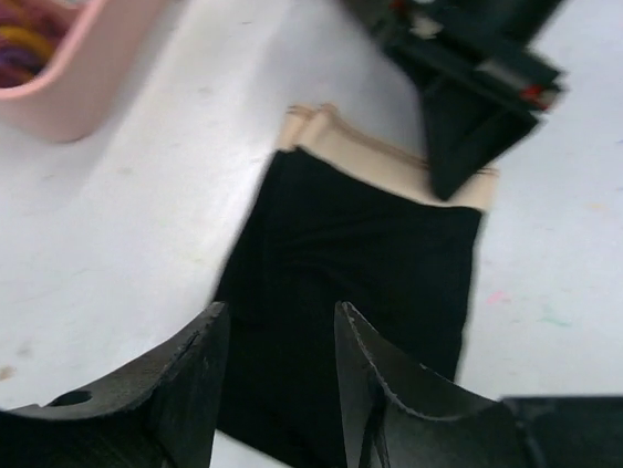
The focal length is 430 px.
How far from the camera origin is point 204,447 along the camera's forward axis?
0.331 feet

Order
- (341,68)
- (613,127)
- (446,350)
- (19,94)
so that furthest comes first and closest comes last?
(613,127) > (341,68) > (446,350) > (19,94)

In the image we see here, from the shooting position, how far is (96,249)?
25.6 centimetres

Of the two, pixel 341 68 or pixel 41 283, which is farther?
pixel 341 68

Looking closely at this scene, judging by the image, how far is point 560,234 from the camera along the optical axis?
1.081 feet

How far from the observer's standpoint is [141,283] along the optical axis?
258 millimetres

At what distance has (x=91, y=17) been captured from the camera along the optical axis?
0.19 meters

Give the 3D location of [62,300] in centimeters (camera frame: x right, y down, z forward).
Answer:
(-14.5, 3.9, 24.7)

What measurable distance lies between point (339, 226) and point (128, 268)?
13.4cm

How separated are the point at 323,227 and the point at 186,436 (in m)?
0.21

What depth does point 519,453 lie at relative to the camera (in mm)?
31

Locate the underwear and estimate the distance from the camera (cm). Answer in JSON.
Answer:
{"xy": [361, 290], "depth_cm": 28.2}

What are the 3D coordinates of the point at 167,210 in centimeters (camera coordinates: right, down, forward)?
(-9.0, -1.5, 26.9)

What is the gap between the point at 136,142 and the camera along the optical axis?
0.27m

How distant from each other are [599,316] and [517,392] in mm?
92

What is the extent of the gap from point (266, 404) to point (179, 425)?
193 mm

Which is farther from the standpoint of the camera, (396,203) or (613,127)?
(613,127)

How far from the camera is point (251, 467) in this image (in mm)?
255
